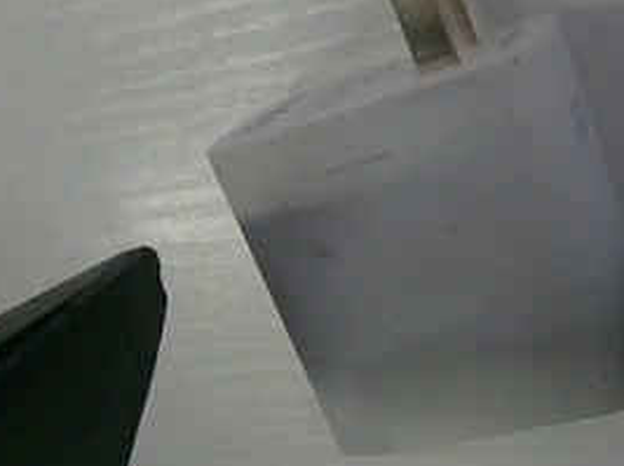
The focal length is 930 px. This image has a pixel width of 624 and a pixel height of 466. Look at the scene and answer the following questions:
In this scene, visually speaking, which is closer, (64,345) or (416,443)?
(64,345)

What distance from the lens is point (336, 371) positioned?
0.15 m

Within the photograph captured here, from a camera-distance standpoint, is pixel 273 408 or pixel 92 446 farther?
pixel 273 408

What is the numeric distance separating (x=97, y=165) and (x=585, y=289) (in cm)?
10.1

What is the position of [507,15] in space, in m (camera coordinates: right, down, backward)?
(0.032, -0.035, -0.144)

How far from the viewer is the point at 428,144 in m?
0.13

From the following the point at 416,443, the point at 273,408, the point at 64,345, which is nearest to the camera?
the point at 64,345

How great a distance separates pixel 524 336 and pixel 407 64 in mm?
45

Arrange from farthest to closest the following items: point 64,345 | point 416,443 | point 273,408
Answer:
point 273,408 → point 416,443 → point 64,345

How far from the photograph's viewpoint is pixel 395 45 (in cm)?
15.3

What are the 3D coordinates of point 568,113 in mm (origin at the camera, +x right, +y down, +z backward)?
(36, -17, -125)

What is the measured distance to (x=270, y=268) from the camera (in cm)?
14.4

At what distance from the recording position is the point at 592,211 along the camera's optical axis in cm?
12.7

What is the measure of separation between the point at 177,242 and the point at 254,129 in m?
0.05

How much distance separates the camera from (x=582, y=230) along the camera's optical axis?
0.13 meters

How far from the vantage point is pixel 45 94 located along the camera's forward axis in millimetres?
183

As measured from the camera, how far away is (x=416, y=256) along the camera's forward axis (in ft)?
0.44

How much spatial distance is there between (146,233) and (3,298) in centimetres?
4.2

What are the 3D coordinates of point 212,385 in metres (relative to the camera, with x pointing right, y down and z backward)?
(-0.020, 0.031, -0.198)

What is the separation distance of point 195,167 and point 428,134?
6.4 cm

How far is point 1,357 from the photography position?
0.10 meters

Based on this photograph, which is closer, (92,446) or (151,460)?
(92,446)
